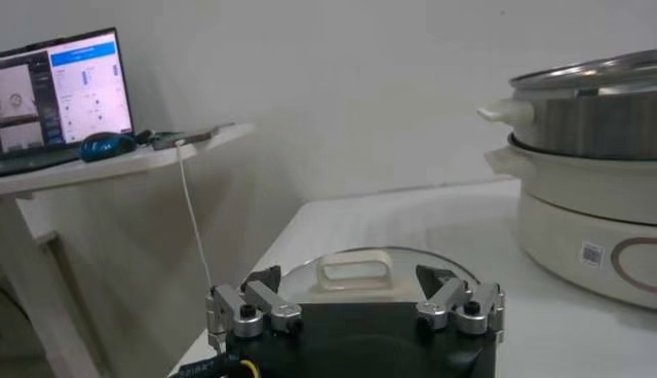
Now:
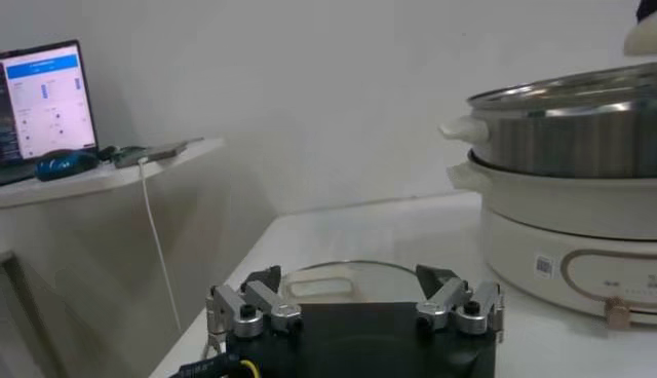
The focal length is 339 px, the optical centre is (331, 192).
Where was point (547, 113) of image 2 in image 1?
[600, 92]
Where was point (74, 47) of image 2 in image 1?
[112, 35]
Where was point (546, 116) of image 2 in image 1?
[599, 95]
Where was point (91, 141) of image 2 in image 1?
[128, 126]
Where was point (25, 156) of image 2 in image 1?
[67, 141]
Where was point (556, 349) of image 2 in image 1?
[604, 342]
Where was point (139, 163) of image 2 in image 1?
[176, 145]
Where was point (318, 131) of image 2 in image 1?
[348, 117]
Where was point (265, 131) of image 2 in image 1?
[294, 117]
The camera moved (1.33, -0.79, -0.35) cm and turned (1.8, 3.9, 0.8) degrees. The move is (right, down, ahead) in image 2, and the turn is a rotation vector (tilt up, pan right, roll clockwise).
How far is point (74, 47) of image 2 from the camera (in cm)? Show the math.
Match in image 1: (112, 35)
Lens distortion: small
With the camera's turn undone = (112, 35) rotated by (-1.8, -3.9, -0.8) degrees = (79, 44)
Parallax in x = 79 - 74 = 5 px, too small to triangulate
Estimated depth ≈ 70.2 cm
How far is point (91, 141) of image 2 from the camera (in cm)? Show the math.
Match in image 1: (128, 126)
Lens distortion: small
With the camera's turn undone = (128, 126) rotated by (-1.8, -3.9, -0.8) degrees = (96, 137)
Parallax in x = 96 - 91 = 5 px, too small to triangulate
Estimated depth ≈ 71.4 cm
